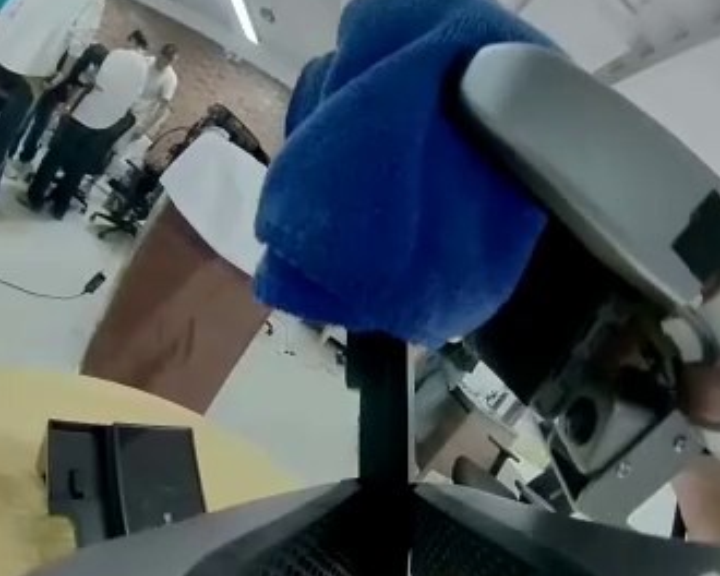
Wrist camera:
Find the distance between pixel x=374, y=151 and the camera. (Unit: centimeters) 7.9
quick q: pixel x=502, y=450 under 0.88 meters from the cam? No.
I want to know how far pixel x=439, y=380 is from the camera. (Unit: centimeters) 219.8
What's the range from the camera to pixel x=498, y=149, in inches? 3.3
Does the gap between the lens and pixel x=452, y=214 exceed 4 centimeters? Yes.
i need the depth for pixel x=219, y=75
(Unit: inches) 157.1
